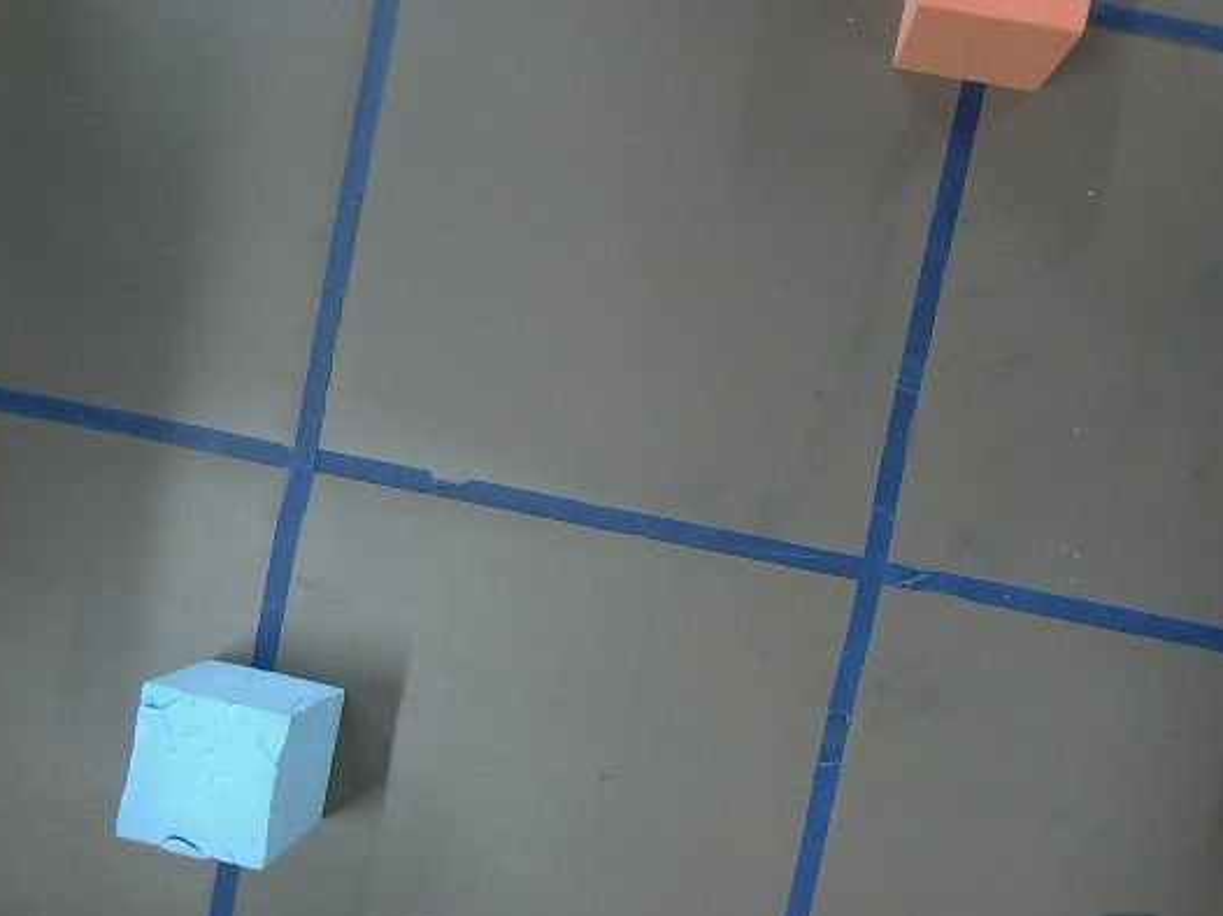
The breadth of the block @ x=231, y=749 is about 7.6 centimeters.
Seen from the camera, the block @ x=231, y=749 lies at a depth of 40.8 centimeters.
